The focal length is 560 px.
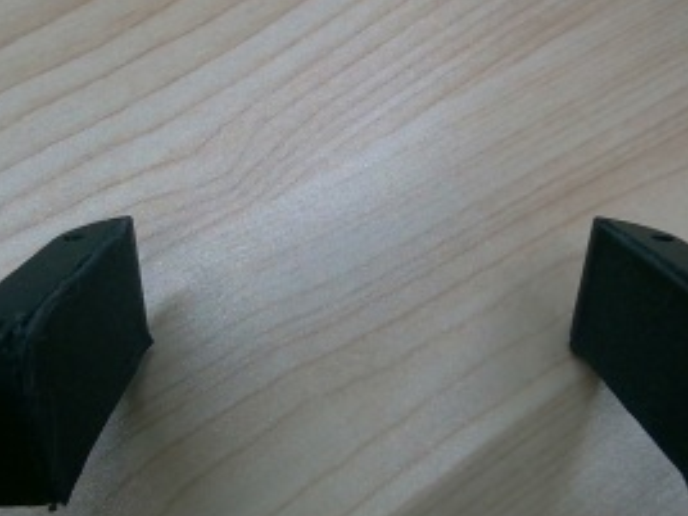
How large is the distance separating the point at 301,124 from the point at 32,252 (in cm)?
6.3

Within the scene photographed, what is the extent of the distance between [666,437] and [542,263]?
44 millimetres

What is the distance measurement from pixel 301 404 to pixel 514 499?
41 mm

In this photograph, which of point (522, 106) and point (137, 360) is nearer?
point (137, 360)

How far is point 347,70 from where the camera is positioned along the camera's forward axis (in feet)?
0.44

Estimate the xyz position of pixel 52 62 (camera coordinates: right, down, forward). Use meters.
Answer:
(-0.069, -0.046, 0.130)

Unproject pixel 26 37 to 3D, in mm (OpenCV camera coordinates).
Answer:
(-77, -53, 133)

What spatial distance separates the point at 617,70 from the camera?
0.454 ft

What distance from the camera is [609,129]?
131 mm

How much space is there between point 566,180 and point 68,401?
10.6 centimetres

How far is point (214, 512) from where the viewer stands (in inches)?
3.64

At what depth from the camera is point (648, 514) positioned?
3.78 inches

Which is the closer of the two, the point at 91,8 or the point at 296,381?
the point at 296,381

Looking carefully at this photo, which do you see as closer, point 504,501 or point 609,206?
point 504,501

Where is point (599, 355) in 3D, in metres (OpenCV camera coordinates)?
(0.043, 0.016, 0.094)

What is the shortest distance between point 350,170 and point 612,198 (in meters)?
0.06

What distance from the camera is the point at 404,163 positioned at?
0.12 meters

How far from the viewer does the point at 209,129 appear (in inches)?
4.91

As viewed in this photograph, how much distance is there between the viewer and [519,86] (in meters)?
0.14

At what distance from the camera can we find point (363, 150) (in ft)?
0.41
